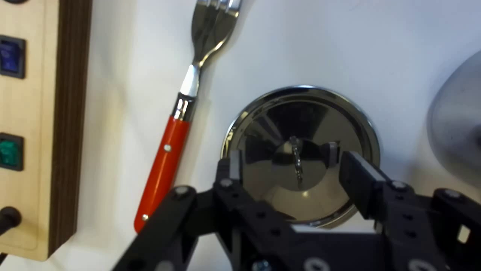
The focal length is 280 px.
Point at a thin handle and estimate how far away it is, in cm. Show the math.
Location: (169, 153)
Edges: (150, 172), (173, 180)
Size in the image = sqrt((173 - 150)^2 + (180 - 172)^2) = 24 px
Real size: about 1.6 cm
Depth = focal length * real size / size in the image = 280 * 1.6 / 24 = 18.7 cm
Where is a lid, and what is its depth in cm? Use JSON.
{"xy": [293, 131], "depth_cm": 17.4}
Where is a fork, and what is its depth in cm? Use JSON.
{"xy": [216, 12], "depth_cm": 16.0}
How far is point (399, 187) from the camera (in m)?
0.123
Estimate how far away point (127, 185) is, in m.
0.196
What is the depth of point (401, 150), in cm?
17.3
